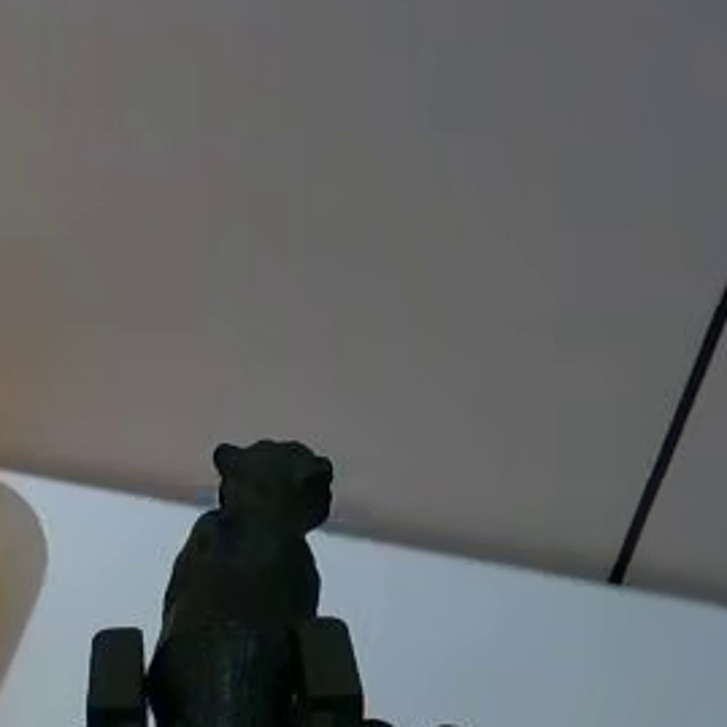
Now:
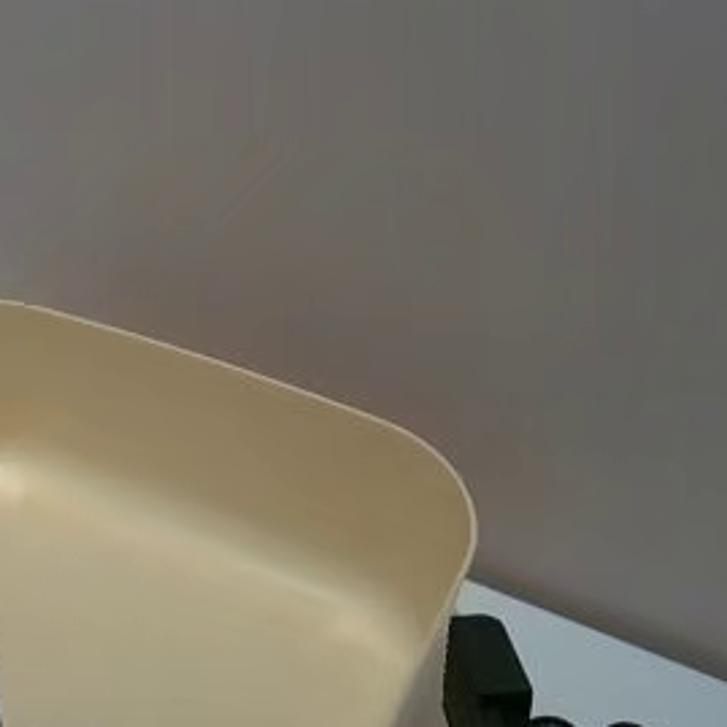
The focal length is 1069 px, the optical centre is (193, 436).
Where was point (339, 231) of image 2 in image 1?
out of view
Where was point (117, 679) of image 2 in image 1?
out of view
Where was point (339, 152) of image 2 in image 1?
out of view
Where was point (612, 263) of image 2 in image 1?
[63, 118]
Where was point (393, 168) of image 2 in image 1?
out of view
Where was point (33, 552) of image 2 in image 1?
out of view
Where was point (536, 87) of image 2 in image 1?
out of view
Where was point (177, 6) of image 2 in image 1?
out of view
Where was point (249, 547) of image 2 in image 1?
out of view
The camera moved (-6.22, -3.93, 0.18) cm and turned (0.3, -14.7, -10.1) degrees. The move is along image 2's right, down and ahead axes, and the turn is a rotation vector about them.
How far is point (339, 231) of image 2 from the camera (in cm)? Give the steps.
Same point in image 1: out of view, so can't triangulate
Depth ≈ 34.9 cm
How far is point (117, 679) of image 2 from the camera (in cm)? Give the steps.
Same point in image 1: out of view, so can't triangulate
Depth ≈ 37.3 cm
